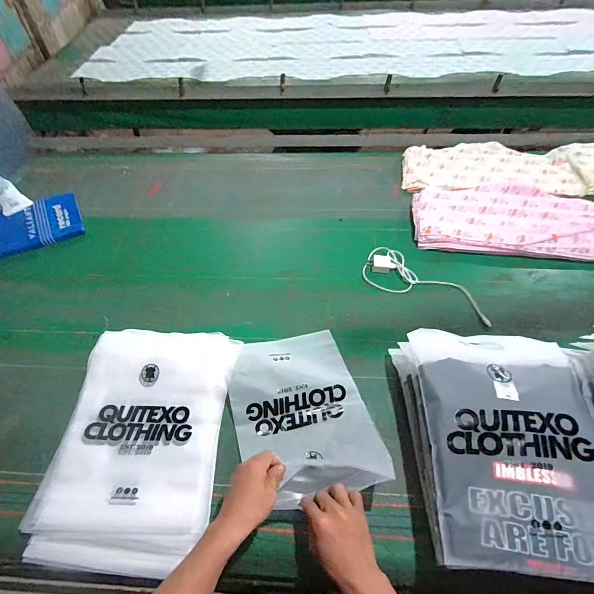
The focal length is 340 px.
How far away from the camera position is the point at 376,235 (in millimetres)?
971

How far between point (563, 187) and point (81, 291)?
1.395m

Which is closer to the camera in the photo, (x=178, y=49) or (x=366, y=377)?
(x=366, y=377)

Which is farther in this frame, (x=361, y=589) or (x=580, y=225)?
(x=580, y=225)

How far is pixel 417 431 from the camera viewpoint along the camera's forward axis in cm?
56.7

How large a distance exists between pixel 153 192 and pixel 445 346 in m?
0.986

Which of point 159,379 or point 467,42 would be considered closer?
point 159,379

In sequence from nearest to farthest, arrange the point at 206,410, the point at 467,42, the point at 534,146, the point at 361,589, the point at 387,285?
the point at 361,589
the point at 206,410
the point at 387,285
the point at 534,146
the point at 467,42

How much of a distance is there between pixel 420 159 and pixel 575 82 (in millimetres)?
977

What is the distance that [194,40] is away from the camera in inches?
88.42

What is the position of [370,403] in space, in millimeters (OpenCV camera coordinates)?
(138, 209, 645)

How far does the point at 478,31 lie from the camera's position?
228.1 cm

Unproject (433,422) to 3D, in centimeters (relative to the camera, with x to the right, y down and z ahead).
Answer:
(20.8, 19.6, 52.1)

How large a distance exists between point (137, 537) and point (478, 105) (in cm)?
206.1

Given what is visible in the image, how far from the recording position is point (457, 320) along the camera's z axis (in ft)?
2.508

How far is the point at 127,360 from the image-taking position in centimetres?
63.9

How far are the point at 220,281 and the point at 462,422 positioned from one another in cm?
59.4

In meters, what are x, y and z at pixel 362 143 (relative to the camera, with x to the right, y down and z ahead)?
(0.229, -0.551, 1.331)

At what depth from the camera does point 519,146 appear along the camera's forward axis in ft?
4.121

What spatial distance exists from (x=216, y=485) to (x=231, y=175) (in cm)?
94.5

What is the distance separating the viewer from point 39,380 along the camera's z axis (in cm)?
66.5

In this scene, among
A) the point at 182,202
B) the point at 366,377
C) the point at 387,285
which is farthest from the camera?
the point at 182,202

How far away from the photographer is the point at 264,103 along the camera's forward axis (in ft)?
6.088
